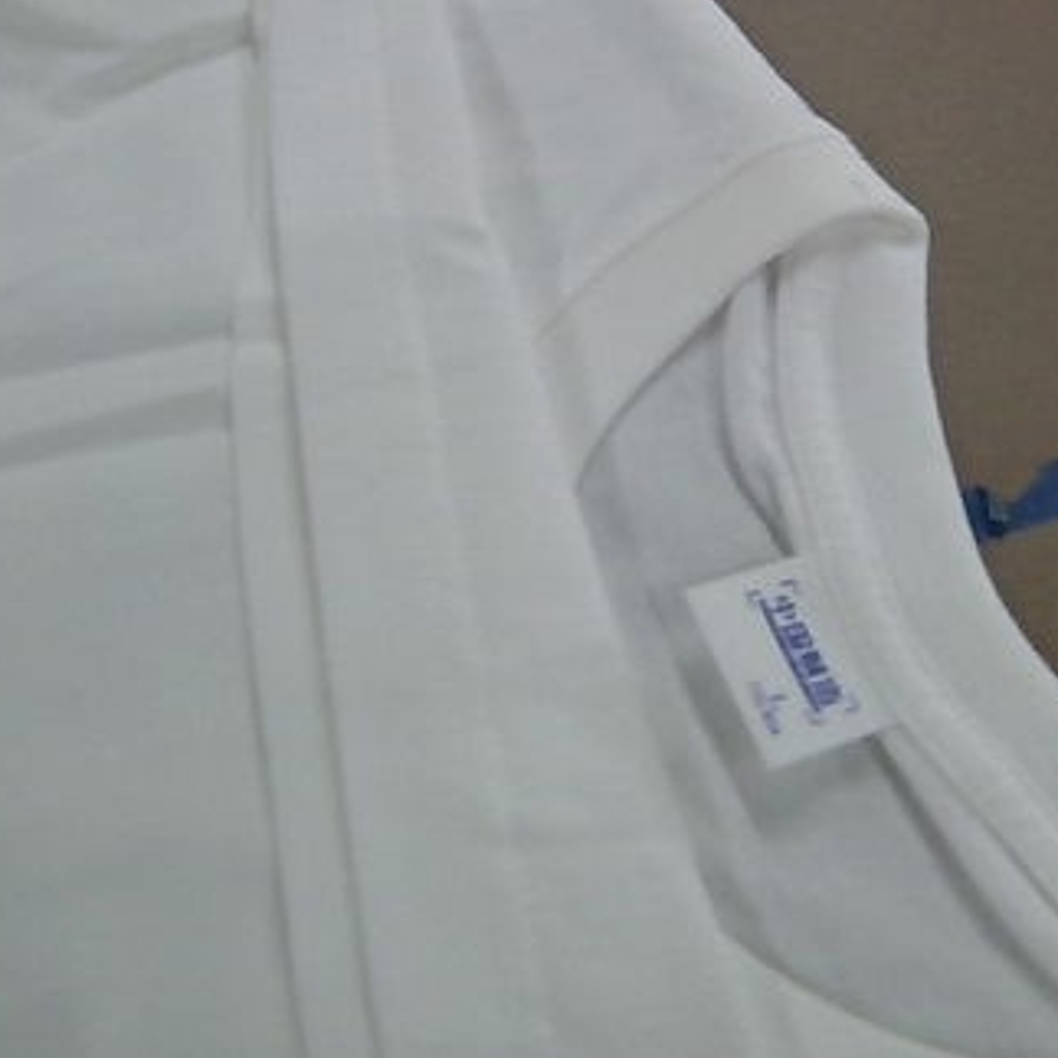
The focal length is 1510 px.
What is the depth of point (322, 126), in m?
0.30
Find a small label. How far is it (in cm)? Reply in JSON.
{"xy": [768, 620], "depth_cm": 24.0}
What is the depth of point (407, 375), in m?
0.27
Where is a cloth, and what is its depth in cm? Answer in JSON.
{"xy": [194, 299], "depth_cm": 27.6}
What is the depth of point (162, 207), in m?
0.29
